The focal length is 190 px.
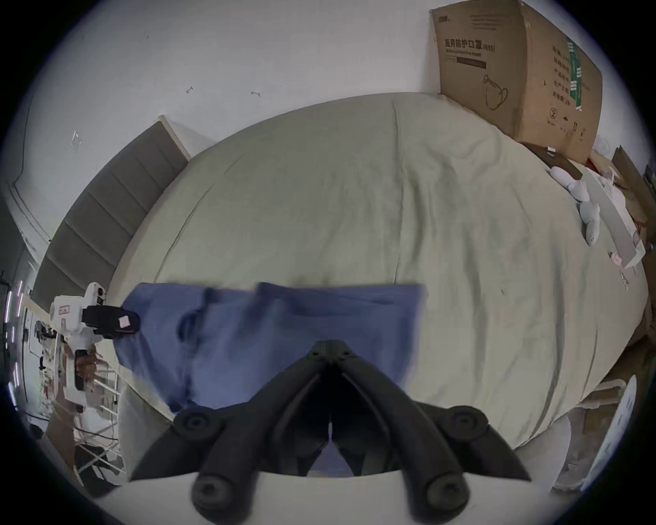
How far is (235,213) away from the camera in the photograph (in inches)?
13.70

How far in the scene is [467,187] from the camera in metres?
0.24

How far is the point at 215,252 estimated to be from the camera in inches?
11.89

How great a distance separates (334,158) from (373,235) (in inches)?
8.79

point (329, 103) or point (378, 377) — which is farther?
point (329, 103)

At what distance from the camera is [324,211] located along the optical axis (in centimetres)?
28.3

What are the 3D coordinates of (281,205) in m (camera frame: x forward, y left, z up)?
(0.318, 0.081, 0.098)

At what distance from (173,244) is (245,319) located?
0.34 meters

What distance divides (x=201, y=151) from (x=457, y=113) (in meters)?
1.35

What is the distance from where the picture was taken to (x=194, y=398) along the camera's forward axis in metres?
0.17

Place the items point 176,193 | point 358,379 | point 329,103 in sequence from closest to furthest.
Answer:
point 358,379 < point 176,193 < point 329,103

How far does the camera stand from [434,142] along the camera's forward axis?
0.33 metres

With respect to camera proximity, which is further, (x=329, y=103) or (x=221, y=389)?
(x=329, y=103)

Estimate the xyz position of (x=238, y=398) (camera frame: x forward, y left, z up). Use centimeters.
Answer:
(15.9, 9.5, -14.3)

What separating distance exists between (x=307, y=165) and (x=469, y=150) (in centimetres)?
35.5

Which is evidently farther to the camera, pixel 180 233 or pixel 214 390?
pixel 180 233

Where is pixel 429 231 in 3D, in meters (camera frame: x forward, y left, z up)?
(0.220, -0.127, 0.040)

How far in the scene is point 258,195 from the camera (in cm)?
35.8

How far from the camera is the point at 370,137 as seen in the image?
387 mm

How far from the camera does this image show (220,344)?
7.69 inches

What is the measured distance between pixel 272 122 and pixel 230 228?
691 millimetres

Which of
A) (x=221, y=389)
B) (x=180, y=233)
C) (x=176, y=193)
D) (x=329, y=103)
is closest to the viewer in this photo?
(x=221, y=389)

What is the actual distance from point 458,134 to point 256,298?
1.818 feet
